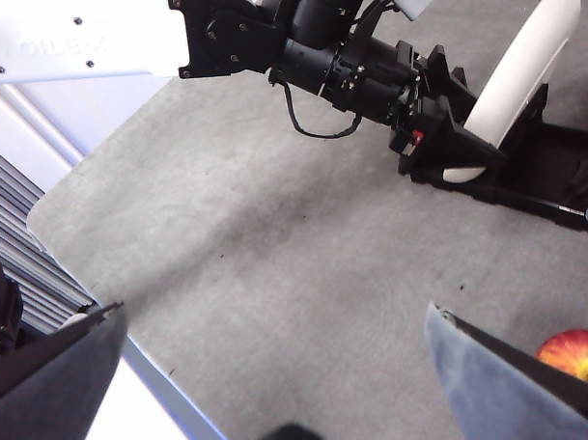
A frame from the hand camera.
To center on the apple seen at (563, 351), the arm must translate right.
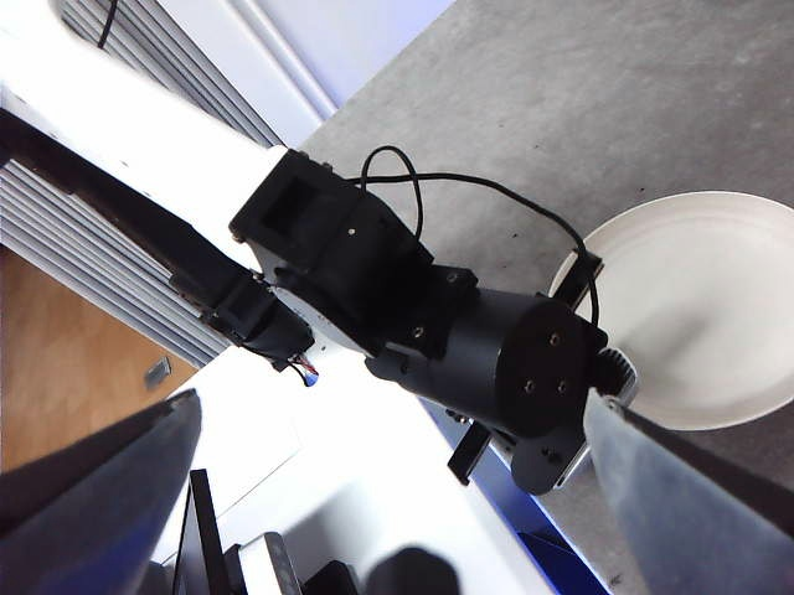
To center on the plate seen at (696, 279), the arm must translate right.
